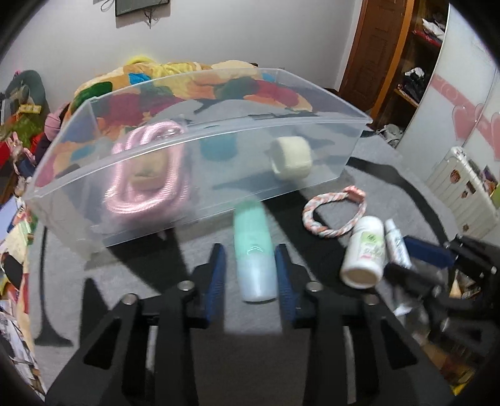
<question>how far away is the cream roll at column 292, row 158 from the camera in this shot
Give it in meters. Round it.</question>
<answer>Looks like 0.13 meters.</answer>
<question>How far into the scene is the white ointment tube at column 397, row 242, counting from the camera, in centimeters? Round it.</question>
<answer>Roughly 12 centimeters.</answer>
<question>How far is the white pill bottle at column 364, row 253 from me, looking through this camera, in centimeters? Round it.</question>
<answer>It's 10 centimeters away.</answer>
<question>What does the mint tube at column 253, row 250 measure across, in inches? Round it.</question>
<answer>Close to 1 inch.</answer>
